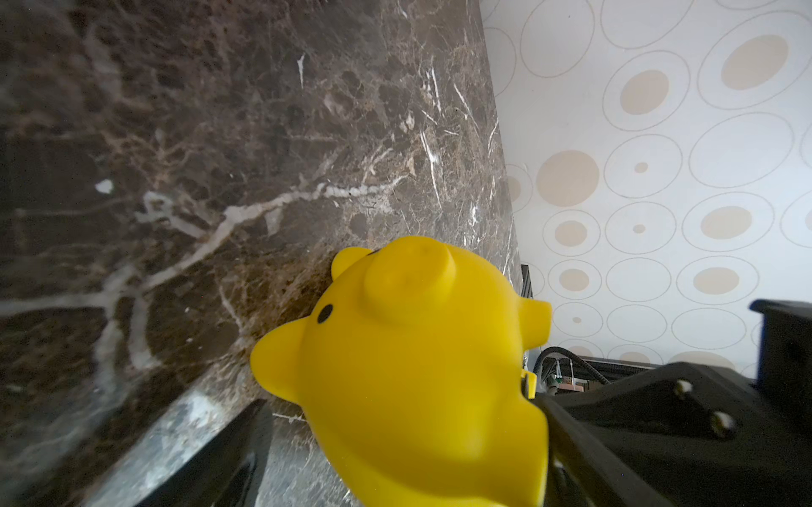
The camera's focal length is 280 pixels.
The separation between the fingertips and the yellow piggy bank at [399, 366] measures 1 in.
